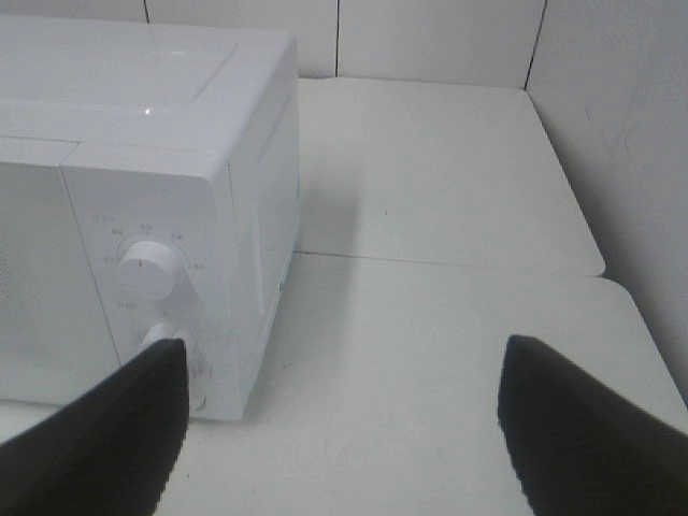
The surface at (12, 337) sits 42.0 centimetres from the camera.
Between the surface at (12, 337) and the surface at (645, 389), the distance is 55.7 centimetres.
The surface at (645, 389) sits 51.8 centimetres from the camera.
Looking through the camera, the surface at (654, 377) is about 53.0 centimetres away.
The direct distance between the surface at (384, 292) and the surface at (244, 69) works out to 28.9 centimetres.
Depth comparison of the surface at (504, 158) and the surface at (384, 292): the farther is the surface at (504, 158).
